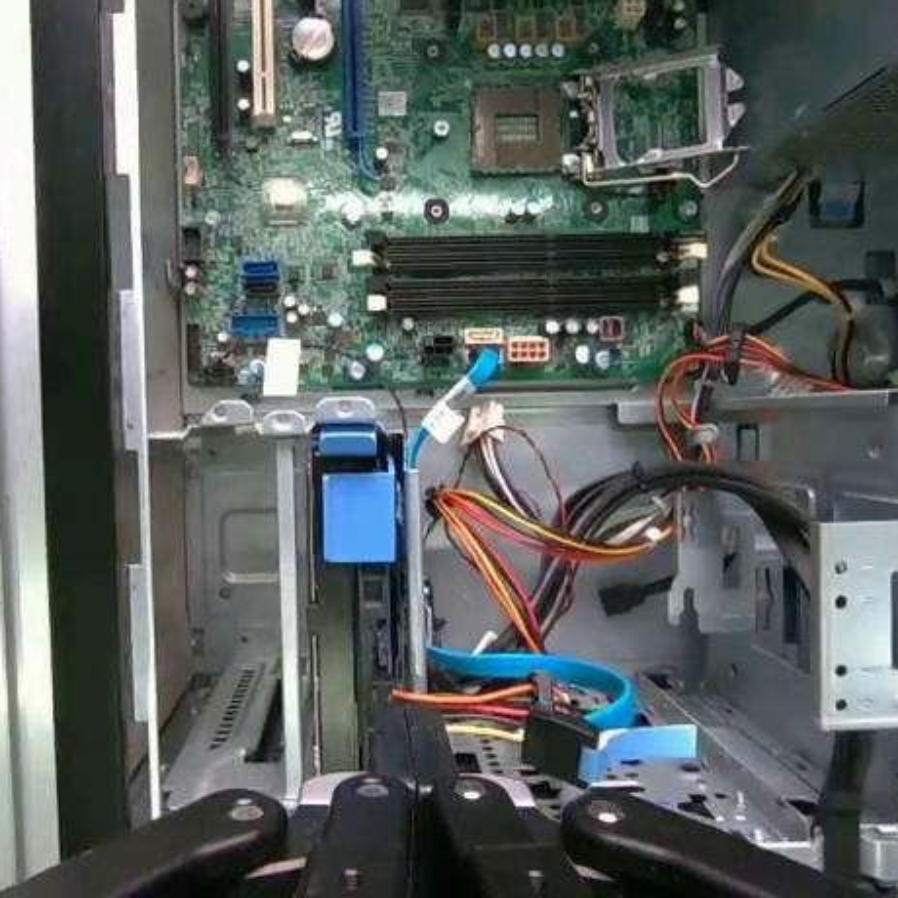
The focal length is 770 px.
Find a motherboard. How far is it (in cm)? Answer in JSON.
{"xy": [410, 135], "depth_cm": 36.0}
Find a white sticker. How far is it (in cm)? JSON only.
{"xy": [282, 381], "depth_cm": 30.1}
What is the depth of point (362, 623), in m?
0.23
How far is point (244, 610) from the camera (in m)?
0.38
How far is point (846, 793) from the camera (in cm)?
21.8
